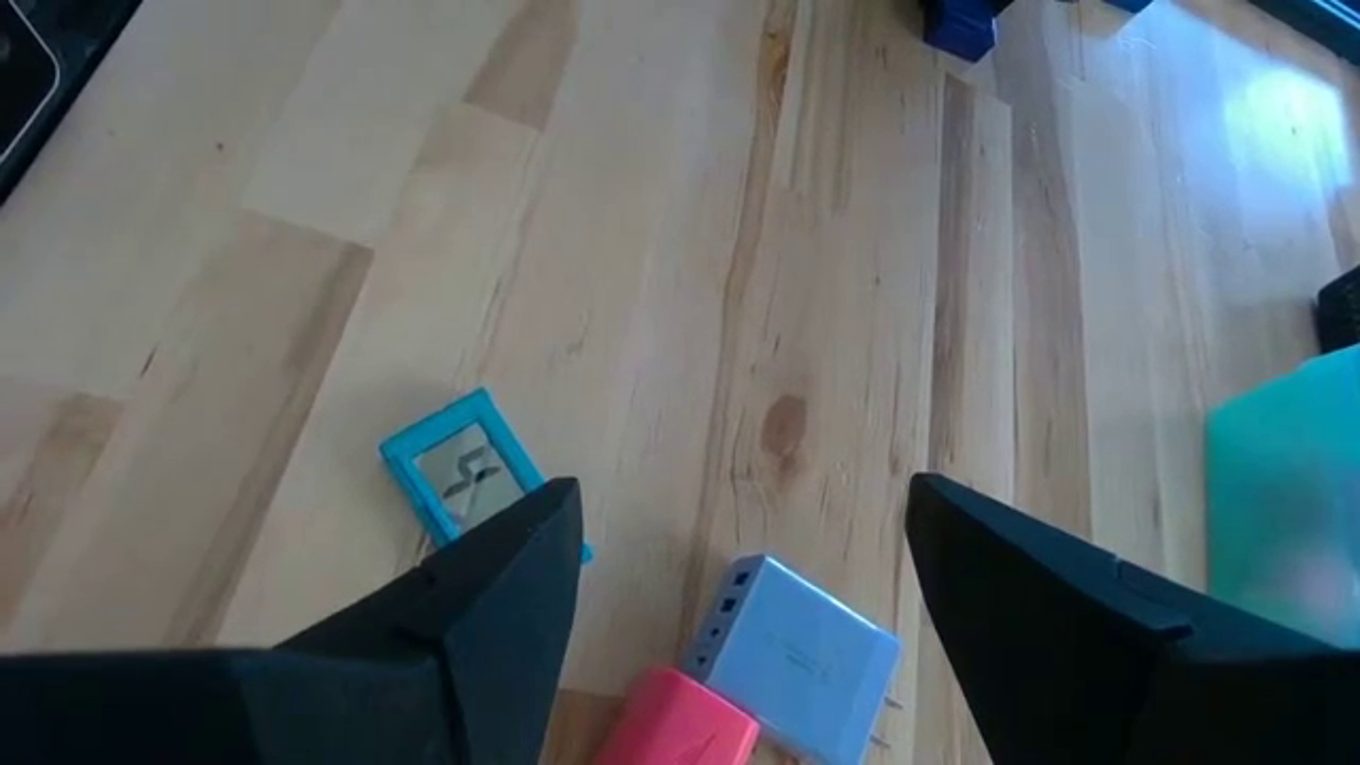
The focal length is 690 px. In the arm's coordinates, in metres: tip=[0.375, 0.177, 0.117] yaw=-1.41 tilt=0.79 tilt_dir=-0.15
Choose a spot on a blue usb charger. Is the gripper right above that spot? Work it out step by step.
Blue usb charger: pixel (797, 630)
Where the gripper would land: (609, 581)
Gap right in the image ≈ 0.053 m
Gap up in the image ≈ -0.014 m
Image right, in the arm's axes = (cos(yaw), sin(yaw)) = (cos(-1.41), sin(-1.41)) = (0.160, -0.987)
Image up, in the arm's axes = (-sin(yaw), cos(yaw)) = (0.987, 0.160)
Move = gap right × image right + gap up × image up = 0.053 × (0.160, -0.987) + (-0.014) × (0.987, 0.160) = (-0.005, -0.055) m
Goal = tip + move = (0.375, 0.177) + (-0.005, -0.055) = (0.370, 0.122) m
Length of the move = √((-0.005)² + (-0.055)²) = 0.055 m
Lined up (within 0.02 m)? 0.055 ≥ 0.02, so no
